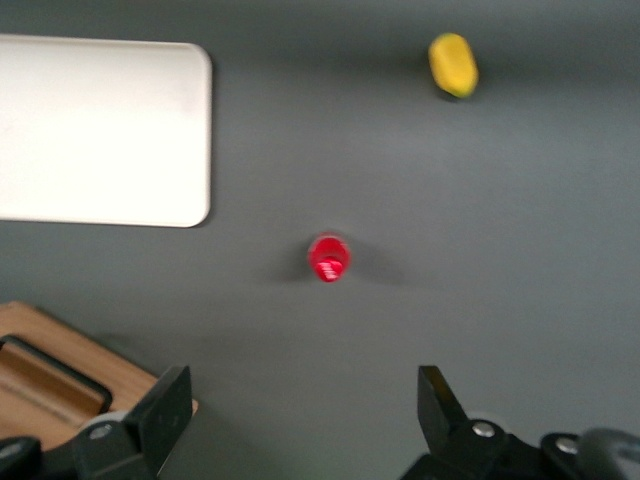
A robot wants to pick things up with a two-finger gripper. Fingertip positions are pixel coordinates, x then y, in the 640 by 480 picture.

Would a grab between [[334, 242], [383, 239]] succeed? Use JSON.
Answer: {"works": false, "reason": "misses"}

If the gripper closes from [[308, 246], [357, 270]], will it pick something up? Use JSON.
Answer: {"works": true}

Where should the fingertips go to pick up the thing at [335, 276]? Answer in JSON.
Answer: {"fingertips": [[305, 260], [354, 258]]}

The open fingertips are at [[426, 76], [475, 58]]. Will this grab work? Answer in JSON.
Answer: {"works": true}

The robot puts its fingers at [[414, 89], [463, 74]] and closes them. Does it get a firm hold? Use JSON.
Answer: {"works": false, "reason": "finger_hits_object"}

